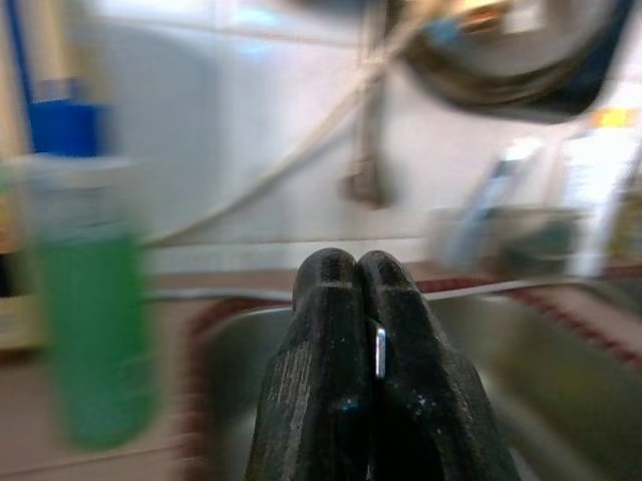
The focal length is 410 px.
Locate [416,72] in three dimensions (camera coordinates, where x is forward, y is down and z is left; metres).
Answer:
(0.465, -0.192, -0.106)

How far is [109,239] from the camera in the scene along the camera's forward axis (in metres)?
0.214

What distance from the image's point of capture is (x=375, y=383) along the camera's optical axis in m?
0.063

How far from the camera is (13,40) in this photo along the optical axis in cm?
23.3

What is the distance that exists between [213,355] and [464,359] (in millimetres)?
346

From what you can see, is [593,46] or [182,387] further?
[593,46]

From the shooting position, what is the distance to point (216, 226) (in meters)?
0.481

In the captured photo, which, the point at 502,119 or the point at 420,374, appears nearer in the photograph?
the point at 420,374

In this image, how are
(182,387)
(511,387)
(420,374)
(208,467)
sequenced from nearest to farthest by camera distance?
(420,374)
(208,467)
(182,387)
(511,387)

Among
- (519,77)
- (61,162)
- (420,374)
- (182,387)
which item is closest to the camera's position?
(420,374)

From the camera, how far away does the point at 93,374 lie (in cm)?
23.0

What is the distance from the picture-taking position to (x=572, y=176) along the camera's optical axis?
1.771 feet

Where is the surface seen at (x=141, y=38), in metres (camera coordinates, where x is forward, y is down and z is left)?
(0.403, -0.201, 0.184)

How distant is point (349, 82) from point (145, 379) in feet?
1.223

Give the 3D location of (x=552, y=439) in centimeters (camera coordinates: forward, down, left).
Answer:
(44.7, 22.3, -25.2)

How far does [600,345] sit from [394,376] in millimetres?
447

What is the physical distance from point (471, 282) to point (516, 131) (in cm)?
22.1

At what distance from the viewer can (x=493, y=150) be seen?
0.557m

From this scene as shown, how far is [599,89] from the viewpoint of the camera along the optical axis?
52.4 cm

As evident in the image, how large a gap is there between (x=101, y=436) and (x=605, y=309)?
20.39 inches

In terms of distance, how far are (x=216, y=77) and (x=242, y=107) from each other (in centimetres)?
4.0

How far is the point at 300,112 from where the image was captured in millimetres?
466
